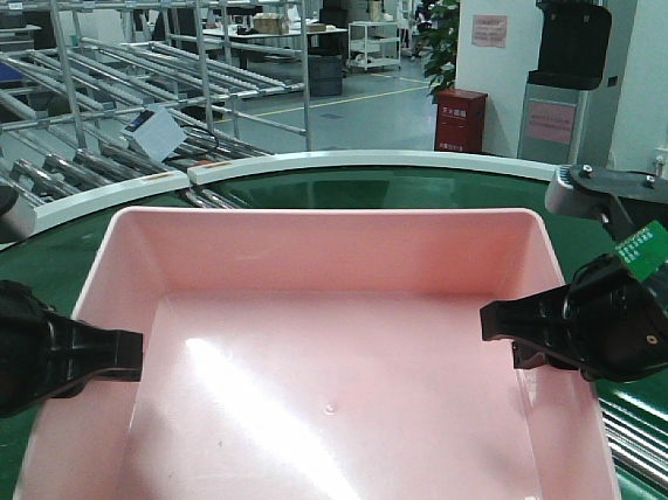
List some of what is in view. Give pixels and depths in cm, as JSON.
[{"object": "pink plastic bin", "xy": [314, 381], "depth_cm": 45.6}, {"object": "grey water dispenser", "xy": [569, 112], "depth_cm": 330.4}, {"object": "green circuit board", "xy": [649, 256], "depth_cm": 28.0}, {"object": "metal roller rack", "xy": [84, 116], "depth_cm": 216.4}, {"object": "white electrical box", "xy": [152, 130], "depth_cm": 196.9}]
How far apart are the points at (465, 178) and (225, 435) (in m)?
1.43
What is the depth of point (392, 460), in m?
0.42
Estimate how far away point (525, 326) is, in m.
0.33
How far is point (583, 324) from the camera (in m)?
0.34
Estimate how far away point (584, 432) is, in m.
0.35
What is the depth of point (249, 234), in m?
0.45
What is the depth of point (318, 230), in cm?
44.8
